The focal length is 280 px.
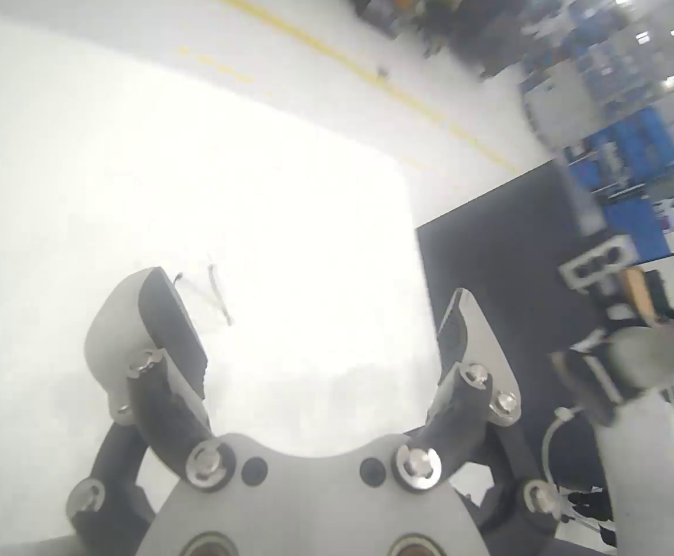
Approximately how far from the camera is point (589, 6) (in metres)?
3.475

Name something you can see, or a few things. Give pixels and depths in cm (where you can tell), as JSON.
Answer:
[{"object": "table", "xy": [131, 176], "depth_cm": 33.3}, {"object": "zip tie", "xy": [220, 297]}]

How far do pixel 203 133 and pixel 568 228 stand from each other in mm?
786

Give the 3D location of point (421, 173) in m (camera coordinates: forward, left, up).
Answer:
(2.156, -0.639, 0.793)

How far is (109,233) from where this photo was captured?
30.3 cm

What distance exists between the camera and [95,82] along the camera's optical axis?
1.086ft

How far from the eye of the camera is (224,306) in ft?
1.185

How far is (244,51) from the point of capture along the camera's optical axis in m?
1.414

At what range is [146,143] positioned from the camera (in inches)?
14.00

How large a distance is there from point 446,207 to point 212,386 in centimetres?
227.5

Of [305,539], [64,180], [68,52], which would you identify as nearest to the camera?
[305,539]

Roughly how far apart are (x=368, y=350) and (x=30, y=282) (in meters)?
0.455

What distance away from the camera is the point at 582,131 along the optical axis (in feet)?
14.216

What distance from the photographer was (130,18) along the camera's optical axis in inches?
42.32

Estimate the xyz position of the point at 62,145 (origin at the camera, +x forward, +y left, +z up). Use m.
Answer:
(0.292, 0.328, 0.160)

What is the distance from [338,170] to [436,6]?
339.0 centimetres

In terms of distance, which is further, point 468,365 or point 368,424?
point 368,424

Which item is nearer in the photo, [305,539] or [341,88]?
[305,539]
